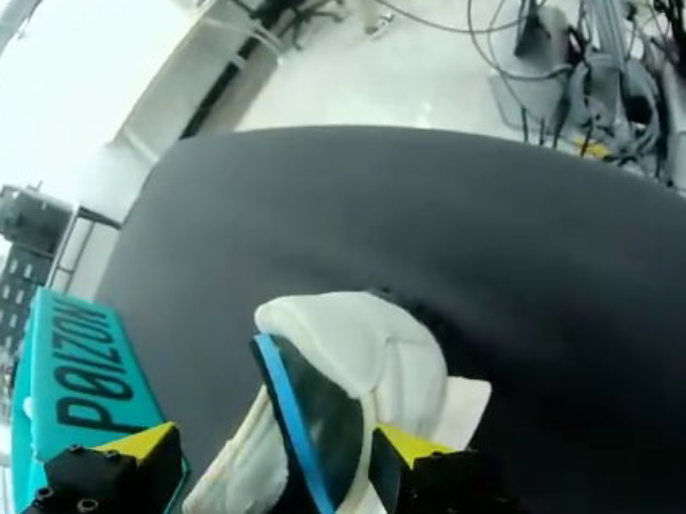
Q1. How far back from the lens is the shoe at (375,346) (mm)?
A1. About 104mm.

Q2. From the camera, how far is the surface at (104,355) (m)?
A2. Around 0.358m.

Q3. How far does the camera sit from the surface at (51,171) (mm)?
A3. Close to 1949mm.

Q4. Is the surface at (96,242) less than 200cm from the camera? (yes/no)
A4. No

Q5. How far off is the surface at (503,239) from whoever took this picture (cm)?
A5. 20.0cm, roughly.

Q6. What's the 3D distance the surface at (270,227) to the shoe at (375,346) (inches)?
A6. roughly 10.0in

